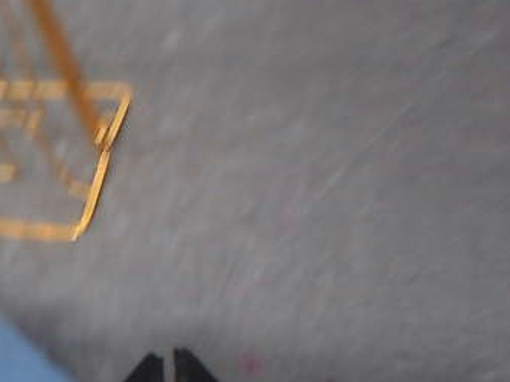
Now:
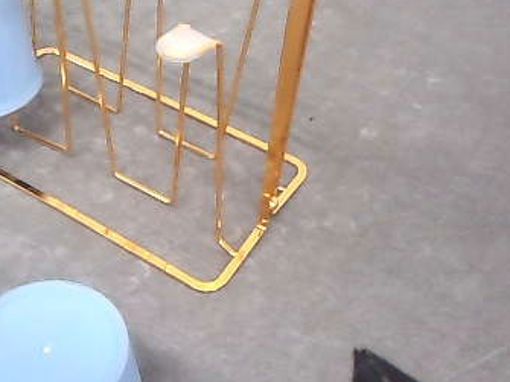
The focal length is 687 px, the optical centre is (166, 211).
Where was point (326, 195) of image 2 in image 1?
[153, 108]
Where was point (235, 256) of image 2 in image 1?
[89, 195]
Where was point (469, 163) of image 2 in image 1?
[267, 27]
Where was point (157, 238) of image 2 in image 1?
[16, 210]
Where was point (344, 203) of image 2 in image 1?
[171, 107]
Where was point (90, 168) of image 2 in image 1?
out of view
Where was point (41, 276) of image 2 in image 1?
out of view
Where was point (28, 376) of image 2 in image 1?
out of view
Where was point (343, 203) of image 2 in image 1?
[170, 108]
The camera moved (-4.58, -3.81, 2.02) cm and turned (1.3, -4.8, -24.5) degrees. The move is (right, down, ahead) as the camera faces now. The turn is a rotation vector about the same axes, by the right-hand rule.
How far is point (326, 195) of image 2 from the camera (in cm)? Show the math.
In image 1: (153, 108)
Lens distortion: small
With the camera's turn undone = (153, 108) rotated by (-1.3, 4.8, 24.5) degrees = (250, 139)
Disparity in x = 250 − 326 = -76 px
Pixels from centre = 250 − 166 = 84 px
Depth = (focal length × move right − pixels from centre × move ahead) ÷ disparity = (687 × (-4.58) − 84 × 2.02) ÷ (-76) = (-3146.46 − 169.68) ÷ (-76) = -3316.14 ÷ (-76) = 43.6 cm
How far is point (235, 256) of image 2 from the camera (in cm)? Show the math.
In image 1: (89, 195)
Lens distortion: small
With the camera's turn undone = (89, 195) rotated by (-1.3, 4.8, 24.5) degrees = (155, 192)
Disparity in x = 155 − 235 = -80 px
Pixels from centre = 155 − 166 = -11 px
Depth = (focal length × move right − pixels from centre × move ahead) ÷ disparity = (687 × (-4.58) − (-11) × 2.02) ÷ (-80) = (-3146.46 − (-22.22)) ÷ (-80) = -3124.24 ÷ (-80) = 39.1 cm
